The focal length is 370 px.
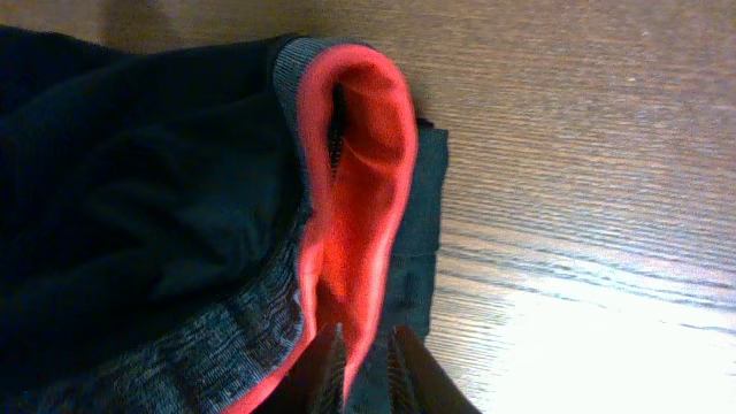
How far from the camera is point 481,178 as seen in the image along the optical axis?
17.3cm

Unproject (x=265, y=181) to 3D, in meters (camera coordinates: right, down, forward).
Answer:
(-0.049, -0.012, 0.184)

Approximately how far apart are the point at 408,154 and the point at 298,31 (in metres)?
0.084

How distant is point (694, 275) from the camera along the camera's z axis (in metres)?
0.162

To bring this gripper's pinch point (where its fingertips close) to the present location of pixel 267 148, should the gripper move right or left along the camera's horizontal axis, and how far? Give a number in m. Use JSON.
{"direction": "left", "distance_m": 0.048}

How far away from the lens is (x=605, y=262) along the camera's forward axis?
6.62 inches

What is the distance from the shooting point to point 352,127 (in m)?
0.162

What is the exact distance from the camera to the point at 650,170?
159mm

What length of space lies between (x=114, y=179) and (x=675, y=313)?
274 millimetres

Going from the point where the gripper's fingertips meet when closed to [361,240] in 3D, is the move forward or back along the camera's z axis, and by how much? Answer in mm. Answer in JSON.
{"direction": "forward", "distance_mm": 65}

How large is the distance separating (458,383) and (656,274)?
0.105 metres

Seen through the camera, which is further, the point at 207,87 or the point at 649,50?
the point at 207,87

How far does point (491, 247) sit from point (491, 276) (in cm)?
1.4

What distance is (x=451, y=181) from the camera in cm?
17.6

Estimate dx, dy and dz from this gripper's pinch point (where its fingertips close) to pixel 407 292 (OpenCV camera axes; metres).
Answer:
(0.021, 0.008, 0.087)

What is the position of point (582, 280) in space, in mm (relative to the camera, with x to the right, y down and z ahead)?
(101, 34, 171)

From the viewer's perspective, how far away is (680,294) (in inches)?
6.47

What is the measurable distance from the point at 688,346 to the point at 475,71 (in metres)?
0.157

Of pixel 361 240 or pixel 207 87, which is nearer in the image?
pixel 361 240

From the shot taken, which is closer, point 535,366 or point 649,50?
point 649,50

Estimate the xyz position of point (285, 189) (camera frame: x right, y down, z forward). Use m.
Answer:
(-0.039, -0.008, 0.184)

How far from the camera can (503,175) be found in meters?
0.171

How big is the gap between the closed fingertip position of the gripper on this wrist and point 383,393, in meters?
0.115

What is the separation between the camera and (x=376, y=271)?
0.518 ft

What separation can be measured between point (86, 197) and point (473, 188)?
0.191 m
